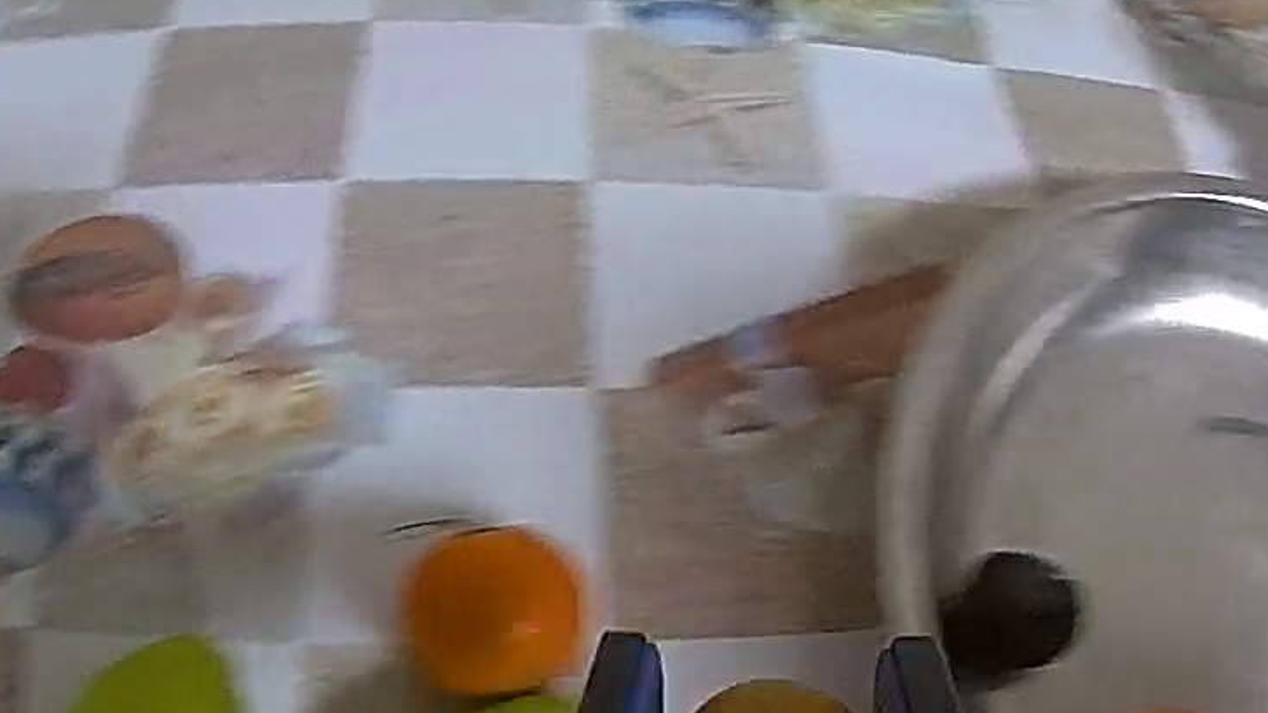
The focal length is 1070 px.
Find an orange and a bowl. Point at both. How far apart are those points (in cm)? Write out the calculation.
Orange: at (489, 614), depth ≈ 18.8 cm
Bowl: at (1195, 393), depth ≈ 28.3 cm
Difference across the image ≈ 17.6 cm
Depth difference = 28.3 - 18.8 = 9.5 cm
Straight-line distance = √(difference across the image² + depth difference²) = √(17.6² + 9.5²) = 20.0 cm
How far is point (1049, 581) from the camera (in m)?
0.224
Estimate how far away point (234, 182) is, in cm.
25.8
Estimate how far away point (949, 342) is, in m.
0.236
